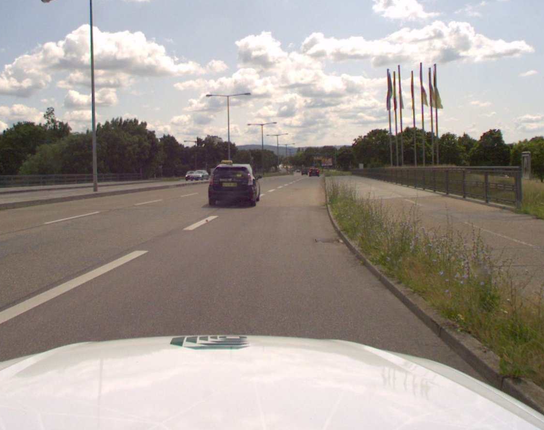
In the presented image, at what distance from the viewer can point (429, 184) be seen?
2261 cm

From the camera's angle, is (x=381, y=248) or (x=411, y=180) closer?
(x=381, y=248)

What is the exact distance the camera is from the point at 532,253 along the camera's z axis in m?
7.66

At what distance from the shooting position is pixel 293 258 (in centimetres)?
784

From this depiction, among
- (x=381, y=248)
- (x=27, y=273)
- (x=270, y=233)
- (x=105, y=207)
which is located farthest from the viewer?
(x=105, y=207)

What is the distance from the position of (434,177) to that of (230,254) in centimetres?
1540

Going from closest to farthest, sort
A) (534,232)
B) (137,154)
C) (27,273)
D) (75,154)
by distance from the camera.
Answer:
(27,273)
(534,232)
(75,154)
(137,154)

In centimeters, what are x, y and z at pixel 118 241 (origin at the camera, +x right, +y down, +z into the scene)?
(-312, 53, 914)

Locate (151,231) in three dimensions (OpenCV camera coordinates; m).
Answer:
(-2.84, 0.38, 10.64)

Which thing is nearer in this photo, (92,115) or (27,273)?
(27,273)

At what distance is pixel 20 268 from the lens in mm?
6594

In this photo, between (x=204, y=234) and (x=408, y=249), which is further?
(x=204, y=234)

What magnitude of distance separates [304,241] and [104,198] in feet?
44.8

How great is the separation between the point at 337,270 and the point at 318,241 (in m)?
2.56

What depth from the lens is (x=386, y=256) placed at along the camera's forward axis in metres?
6.55

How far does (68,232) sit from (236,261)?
479 cm

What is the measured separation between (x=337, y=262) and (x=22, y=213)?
35.0ft

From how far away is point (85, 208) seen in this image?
15.5 m

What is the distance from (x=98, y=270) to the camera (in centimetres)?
664

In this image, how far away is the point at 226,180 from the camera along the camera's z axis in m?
16.2

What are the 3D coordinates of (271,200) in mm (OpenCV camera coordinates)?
(-162, -648, 20469)

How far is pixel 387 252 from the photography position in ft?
22.3

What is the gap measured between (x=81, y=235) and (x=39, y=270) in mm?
3382
